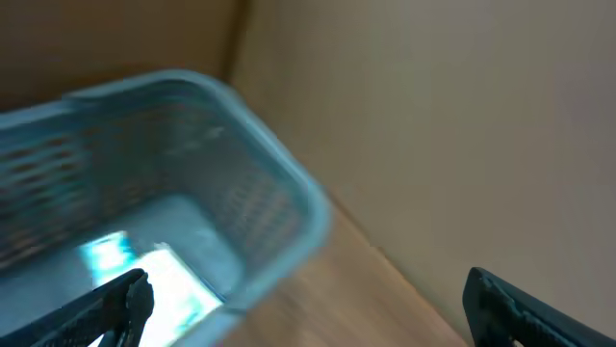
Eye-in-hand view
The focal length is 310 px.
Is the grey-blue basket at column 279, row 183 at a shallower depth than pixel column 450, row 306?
yes
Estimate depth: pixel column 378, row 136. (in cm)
60.9 centimetres
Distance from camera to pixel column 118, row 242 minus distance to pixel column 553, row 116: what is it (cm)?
8.3 centimetres
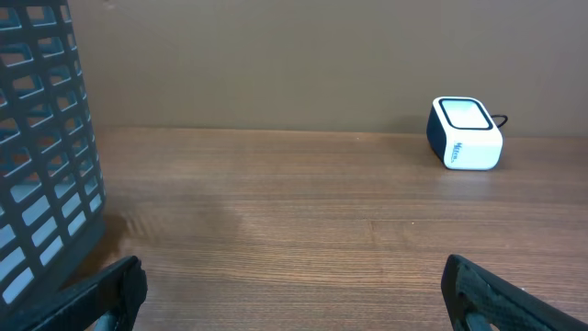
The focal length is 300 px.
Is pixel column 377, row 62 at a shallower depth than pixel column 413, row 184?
no
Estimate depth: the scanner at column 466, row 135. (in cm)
46.5 centimetres
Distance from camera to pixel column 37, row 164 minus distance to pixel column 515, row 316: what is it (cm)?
17.0 centimetres
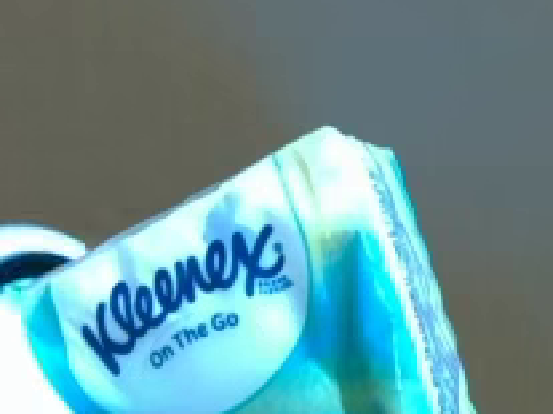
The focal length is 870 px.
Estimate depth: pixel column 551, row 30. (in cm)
20.4 centimetres
